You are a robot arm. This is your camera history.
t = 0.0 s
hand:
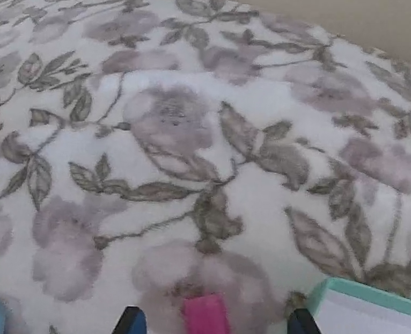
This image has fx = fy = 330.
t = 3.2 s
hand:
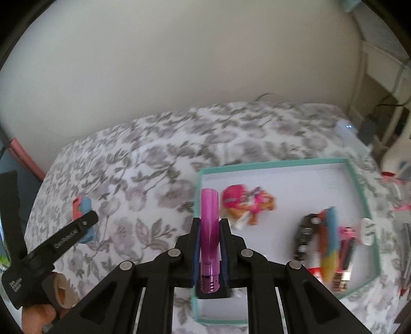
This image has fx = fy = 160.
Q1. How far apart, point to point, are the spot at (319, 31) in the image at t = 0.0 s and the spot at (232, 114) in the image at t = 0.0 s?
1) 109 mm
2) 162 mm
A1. 2) 162 mm

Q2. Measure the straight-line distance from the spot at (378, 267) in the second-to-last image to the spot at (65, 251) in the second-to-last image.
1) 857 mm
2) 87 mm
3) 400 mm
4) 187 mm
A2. 4) 187 mm

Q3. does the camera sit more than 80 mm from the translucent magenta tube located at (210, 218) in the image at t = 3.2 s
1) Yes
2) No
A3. 1) Yes

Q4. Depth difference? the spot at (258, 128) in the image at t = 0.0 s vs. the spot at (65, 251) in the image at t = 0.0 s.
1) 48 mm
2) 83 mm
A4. 1) 48 mm

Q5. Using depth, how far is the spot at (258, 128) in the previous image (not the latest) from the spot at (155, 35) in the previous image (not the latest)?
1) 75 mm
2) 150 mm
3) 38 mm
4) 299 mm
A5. 2) 150 mm

